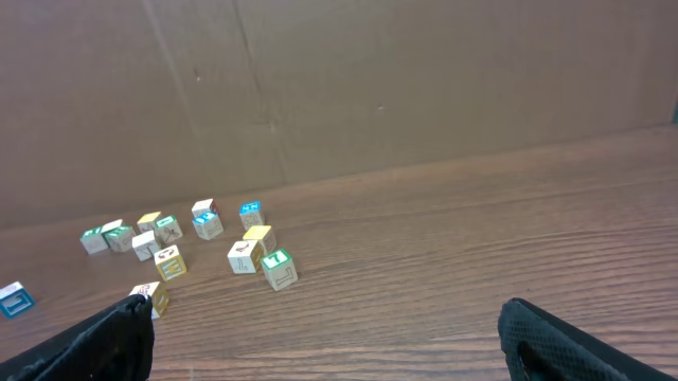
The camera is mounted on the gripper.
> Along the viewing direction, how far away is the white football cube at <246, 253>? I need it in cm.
41.6
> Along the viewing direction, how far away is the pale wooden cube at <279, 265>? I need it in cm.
38.2
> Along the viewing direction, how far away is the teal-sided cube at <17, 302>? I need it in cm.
44.7
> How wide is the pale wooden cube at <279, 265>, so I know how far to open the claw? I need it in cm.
3.4
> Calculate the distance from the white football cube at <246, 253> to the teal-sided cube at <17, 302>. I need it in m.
0.318
